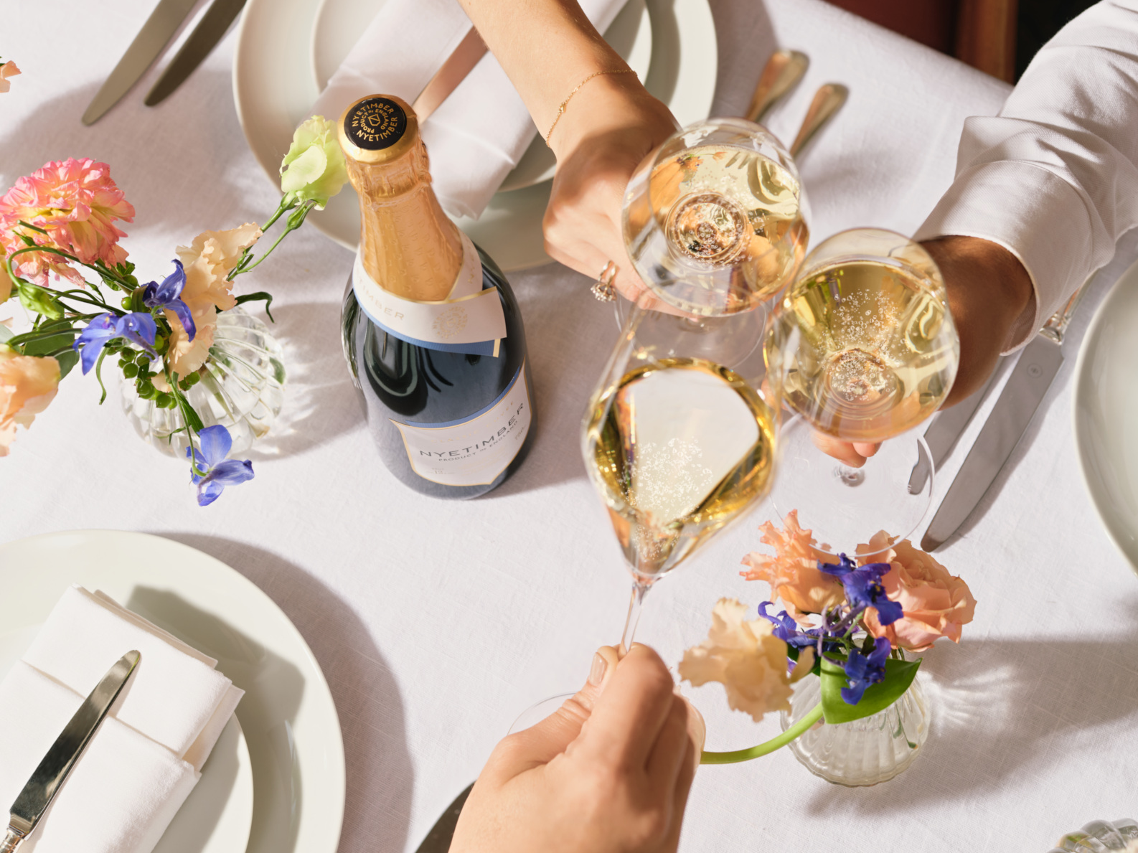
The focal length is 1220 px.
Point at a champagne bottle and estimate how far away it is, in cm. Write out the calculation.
Position in the image: (428, 321)
Edge pixels: (373, 95), (472, 496)
Size in the image = sqrt((472 - 373)**2 + (496 - 95)**2) = 413 px
True size ~ 20.9 cm
Depth = focal length * true size / size in the image = 1220 * 20.9 / 413 = 61.7 cm
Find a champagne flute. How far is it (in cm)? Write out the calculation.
Position in the image: (680, 436)
Edge pixels: (625, 651), (704, 318)
Size in the image = sqrt((704 - 625)**2 + (651 - 318)**2) = 342 px
True size ~ 15.4 cm
Depth = focal length * true size / size in the image = 1220 * 15.4 / 342 = 54.9 cm
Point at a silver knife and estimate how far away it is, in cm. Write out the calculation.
Position in the image: (1002, 427)
Edge pixels: (933, 547), (1088, 280)
Size in the image = sqrt((1088 - 933)**2 + (547 - 280)**2) = 309 px
True size ~ 17.2 cm
Depth = focal length * true size / size in the image = 1220 * 17.2 / 309 = 67.9 cm
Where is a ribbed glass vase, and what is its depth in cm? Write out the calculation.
Position in the image: (221, 389)
Edge pixels: (146, 440), (282, 348)
Size in the image = sqrt((282 - 146)**2 + (440 - 348)**2) = 164 px
True size ~ 8.9 cm
Depth = focal length * true size / size in the image = 1220 * 8.9 / 164 = 66.2 cm
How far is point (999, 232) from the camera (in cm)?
64.4
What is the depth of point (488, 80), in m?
0.706
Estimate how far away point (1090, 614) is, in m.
0.656
